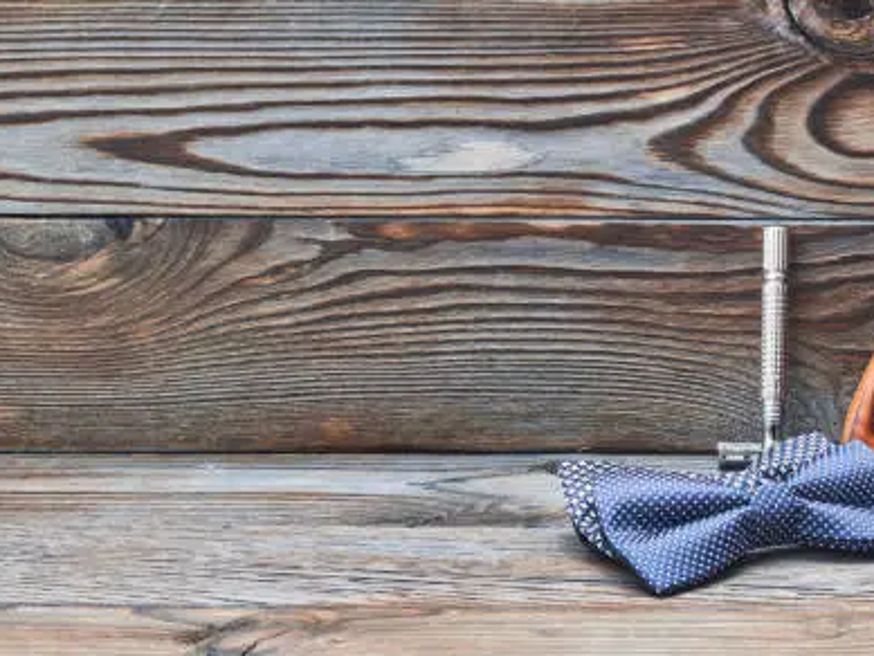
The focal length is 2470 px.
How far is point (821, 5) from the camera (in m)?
0.96
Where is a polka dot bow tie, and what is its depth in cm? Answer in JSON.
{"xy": [744, 511], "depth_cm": 82.4}
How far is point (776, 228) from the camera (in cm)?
94.8
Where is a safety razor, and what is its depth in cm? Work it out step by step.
Pixel: (767, 353)
Edges: (747, 466), (785, 228)
Span in the image = √((785 - 747)² + (466 - 228)²) = 241 px
Real span ≈ 9.1 cm
Distance from the camera = focal length × real span / span in the image = 2470 × 9.1 / 241 = 93.3 cm
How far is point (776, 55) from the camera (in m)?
0.96
